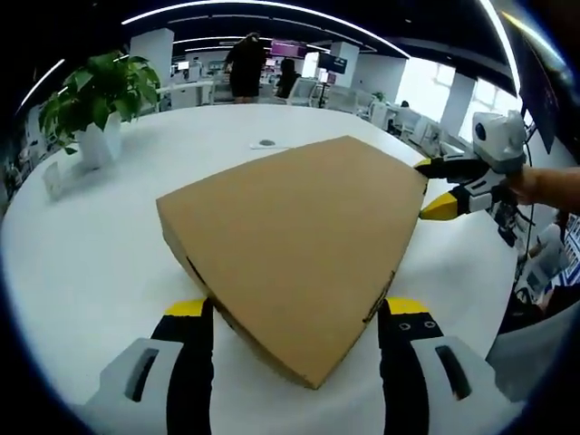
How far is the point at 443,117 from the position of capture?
3.228 meters

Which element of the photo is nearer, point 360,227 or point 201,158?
point 360,227

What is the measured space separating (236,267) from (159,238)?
6.95 inches

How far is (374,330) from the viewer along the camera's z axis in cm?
15.5

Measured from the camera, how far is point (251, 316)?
2.88 inches

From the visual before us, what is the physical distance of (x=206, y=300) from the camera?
98 mm

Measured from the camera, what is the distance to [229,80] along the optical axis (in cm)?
208.4

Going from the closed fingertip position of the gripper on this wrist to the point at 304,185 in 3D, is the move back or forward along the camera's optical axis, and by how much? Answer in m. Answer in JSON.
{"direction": "forward", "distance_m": 0.025}

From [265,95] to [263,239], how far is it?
9.765 ft

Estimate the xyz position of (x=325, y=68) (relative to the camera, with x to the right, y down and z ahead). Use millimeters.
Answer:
(557, -2821, 2848)

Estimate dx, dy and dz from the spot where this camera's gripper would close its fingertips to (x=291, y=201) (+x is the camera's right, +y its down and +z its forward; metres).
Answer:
(-0.001, -0.060, 0.007)

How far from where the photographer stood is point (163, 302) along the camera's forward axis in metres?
0.141

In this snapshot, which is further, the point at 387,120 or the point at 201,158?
the point at 387,120

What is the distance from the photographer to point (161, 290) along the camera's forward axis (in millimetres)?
149

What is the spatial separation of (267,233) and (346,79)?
22.878ft

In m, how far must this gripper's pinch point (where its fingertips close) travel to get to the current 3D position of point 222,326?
0.080

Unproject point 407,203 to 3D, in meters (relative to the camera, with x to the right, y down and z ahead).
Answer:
(0.107, -0.012, 0.163)

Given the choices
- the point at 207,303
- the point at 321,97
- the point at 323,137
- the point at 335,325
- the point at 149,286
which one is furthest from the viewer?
the point at 321,97

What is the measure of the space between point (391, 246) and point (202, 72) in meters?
5.803

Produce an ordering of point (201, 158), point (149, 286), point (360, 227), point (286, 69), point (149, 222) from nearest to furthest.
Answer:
point (360, 227), point (149, 286), point (149, 222), point (201, 158), point (286, 69)

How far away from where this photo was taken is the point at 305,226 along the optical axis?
0.116m

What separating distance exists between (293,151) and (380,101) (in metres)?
4.624

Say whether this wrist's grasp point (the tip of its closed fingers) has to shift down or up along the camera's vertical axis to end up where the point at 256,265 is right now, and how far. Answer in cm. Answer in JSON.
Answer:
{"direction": "up", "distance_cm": 2.6}

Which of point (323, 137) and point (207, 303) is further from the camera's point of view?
point (323, 137)

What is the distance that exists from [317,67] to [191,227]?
13.314ft

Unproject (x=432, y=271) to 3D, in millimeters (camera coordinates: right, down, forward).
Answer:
(198, 81, 219)

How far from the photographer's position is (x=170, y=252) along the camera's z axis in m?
0.184
